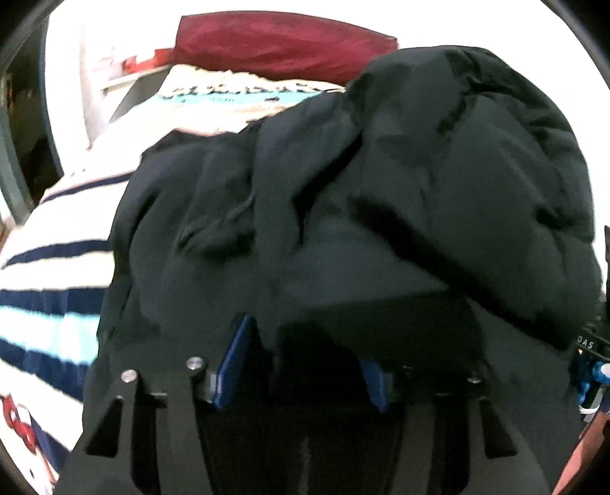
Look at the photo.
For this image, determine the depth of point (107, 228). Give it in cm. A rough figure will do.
22 cm.
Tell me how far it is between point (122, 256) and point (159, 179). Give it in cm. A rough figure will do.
Roughly 7 cm in a straight line.
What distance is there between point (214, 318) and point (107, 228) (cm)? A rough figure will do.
It's about 23 cm.
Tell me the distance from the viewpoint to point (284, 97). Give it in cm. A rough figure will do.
Somewhere near 84 cm.
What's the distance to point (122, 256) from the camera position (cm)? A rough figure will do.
About 15 cm.
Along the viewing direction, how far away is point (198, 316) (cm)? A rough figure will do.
Estimated at 12 cm.
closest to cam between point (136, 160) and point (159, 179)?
That's point (159, 179).
